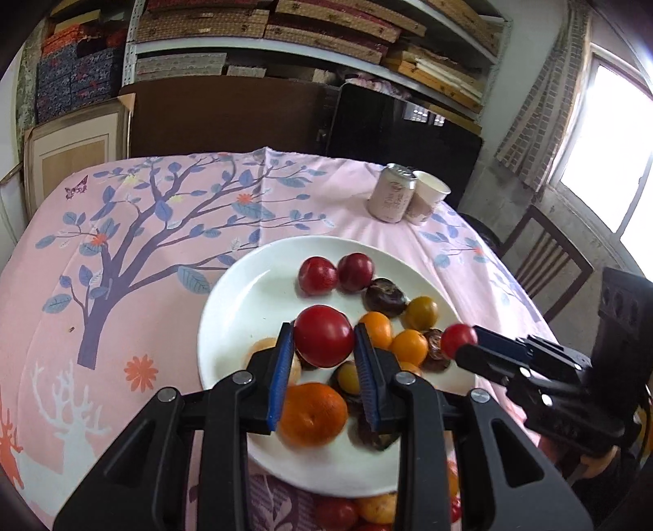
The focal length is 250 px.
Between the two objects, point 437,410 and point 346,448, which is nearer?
point 437,410

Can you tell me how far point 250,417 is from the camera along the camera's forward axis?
64mm

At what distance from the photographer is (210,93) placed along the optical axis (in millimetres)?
744

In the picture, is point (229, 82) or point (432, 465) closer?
point (432, 465)

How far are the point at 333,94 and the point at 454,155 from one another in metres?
0.776

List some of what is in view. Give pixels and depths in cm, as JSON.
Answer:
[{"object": "round red fruit", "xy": [323, 337], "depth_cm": 11.1}]

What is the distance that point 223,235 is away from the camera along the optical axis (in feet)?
0.977

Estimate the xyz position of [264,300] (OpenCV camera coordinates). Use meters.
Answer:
(-0.055, 0.029, 0.229)

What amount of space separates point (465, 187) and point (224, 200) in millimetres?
1513

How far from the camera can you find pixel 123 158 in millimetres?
682

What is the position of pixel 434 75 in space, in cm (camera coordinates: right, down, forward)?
(56.2, -97.4, 89.1)

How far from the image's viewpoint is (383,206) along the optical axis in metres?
0.401

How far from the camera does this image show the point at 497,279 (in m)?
0.367

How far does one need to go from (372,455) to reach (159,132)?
1.158 m

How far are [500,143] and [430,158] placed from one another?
1.828ft

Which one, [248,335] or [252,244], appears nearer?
[248,335]

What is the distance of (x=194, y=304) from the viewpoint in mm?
216

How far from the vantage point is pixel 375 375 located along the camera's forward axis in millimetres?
80
